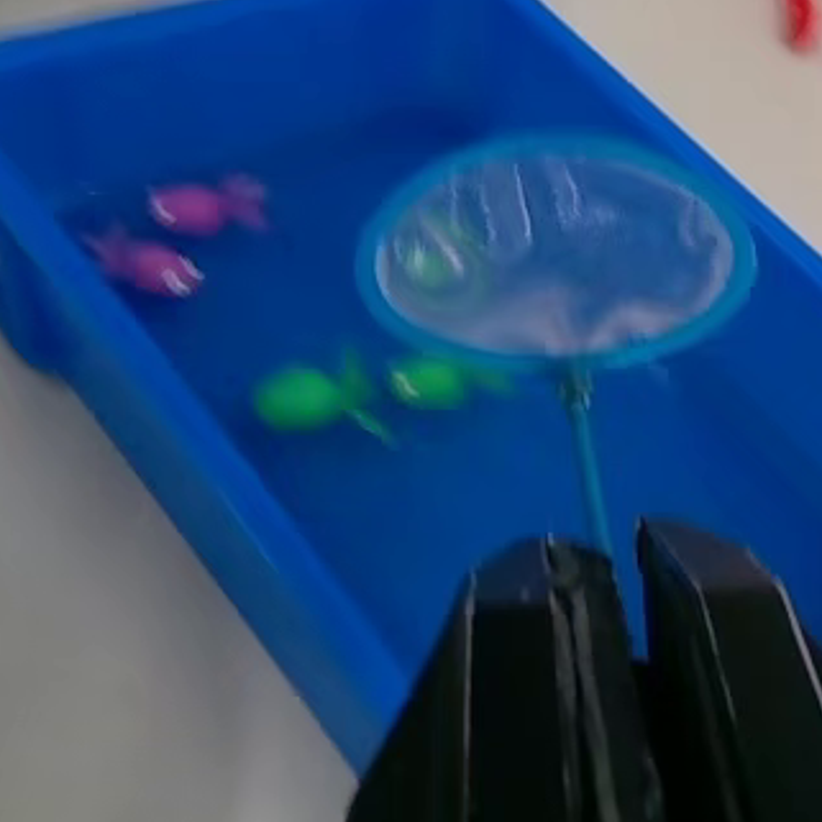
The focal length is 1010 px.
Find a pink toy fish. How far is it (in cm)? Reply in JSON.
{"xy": [183, 208], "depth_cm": 31.0}
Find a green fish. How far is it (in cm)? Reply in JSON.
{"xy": [298, 400], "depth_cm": 28.2}
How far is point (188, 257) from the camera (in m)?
0.308
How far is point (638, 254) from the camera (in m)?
0.198
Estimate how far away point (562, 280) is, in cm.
19.7
